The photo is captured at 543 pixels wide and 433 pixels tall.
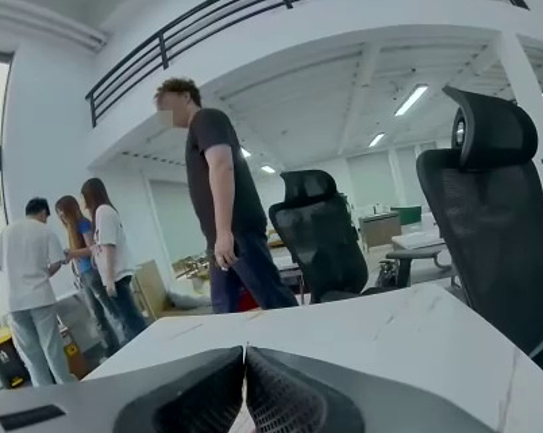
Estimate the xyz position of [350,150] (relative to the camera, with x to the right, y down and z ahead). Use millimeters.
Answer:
(2155, -1832, 5462)

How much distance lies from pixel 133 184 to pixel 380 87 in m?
4.193

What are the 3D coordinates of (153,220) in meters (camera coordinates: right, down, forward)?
(-2.054, 0.021, 3.216)

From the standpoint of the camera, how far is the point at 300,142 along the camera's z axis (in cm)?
470.0

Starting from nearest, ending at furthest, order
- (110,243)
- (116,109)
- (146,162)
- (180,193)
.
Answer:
1. (110,243)
2. (116,109)
3. (146,162)
4. (180,193)

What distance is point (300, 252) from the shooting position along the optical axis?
0.921m

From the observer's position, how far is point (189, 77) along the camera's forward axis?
1723 mm

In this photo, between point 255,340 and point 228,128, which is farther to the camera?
point 228,128

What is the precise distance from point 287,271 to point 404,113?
439.1cm

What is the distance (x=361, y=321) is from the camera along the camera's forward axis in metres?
0.317

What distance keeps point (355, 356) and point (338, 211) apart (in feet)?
2.584

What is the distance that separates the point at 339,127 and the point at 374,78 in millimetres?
1671

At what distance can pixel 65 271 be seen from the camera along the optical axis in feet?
5.189

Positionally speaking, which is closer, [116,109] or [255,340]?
[255,340]

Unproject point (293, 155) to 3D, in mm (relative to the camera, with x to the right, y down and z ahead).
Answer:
(586, -1582, 5315)

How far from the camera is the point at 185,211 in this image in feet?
14.193

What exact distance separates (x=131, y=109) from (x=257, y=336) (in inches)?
103.61

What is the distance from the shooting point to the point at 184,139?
10.370ft

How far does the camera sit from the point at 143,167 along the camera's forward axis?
3267mm

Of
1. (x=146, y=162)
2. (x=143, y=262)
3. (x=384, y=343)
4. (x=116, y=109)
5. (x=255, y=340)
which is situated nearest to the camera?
(x=384, y=343)

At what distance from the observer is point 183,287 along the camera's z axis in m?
3.003

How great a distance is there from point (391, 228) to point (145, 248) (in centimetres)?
439.3

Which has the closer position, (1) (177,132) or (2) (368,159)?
(1) (177,132)
